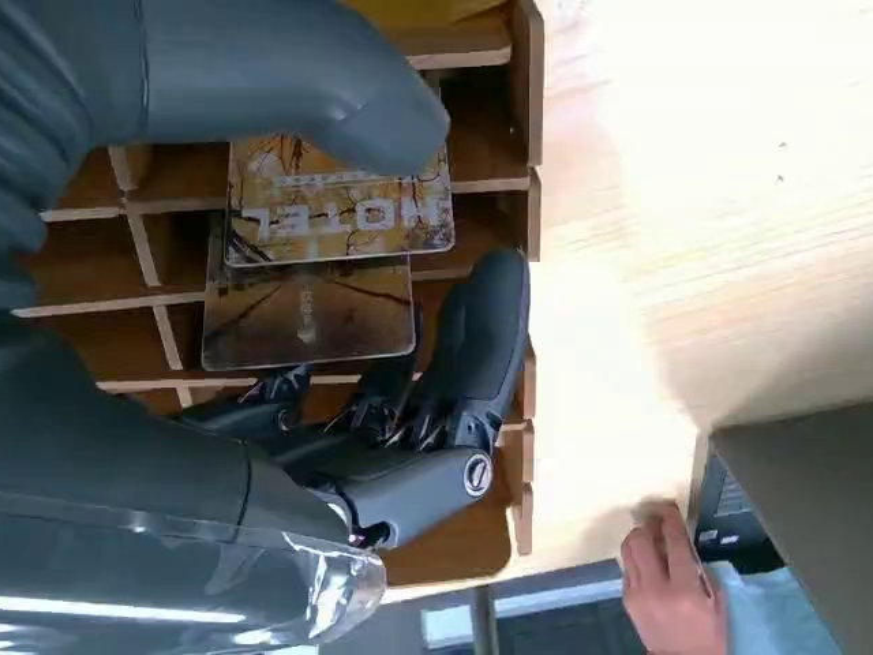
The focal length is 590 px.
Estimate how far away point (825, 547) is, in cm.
31.2
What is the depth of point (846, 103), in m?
0.227
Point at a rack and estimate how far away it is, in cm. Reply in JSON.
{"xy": [483, 47], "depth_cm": 14.4}
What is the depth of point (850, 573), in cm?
29.4
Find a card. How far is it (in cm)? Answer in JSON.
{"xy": [315, 212], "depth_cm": 14.2}
